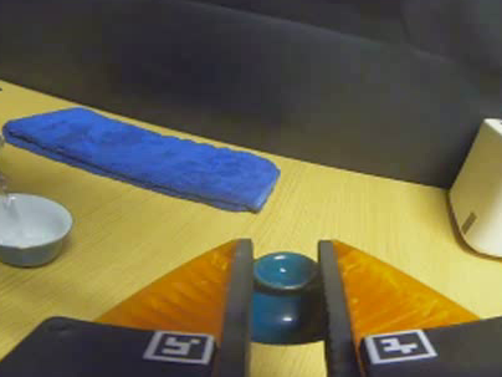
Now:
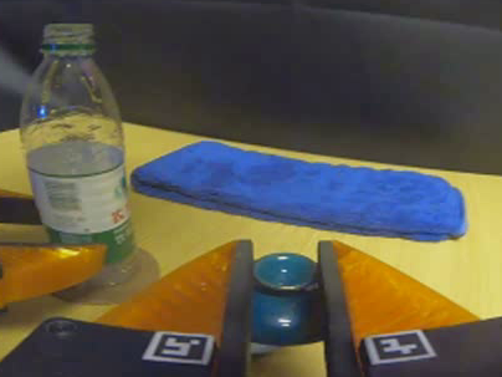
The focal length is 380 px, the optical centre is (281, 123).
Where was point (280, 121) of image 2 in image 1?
[140, 96]
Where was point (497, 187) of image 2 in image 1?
[324, 176]
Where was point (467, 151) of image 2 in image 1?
[304, 140]
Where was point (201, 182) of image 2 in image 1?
[57, 138]
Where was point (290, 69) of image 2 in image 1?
[151, 51]
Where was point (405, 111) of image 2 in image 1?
[245, 97]
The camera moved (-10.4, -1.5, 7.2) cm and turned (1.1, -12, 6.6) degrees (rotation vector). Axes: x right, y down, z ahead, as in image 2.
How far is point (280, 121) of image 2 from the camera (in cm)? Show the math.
In image 1: (140, 96)
Lens distortion: too large to triangulate
Depth by eye: about 54.0 cm
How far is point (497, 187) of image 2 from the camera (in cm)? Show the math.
In image 1: (324, 176)
Lens distortion: too large to triangulate
Depth by eye: about 44.1 cm
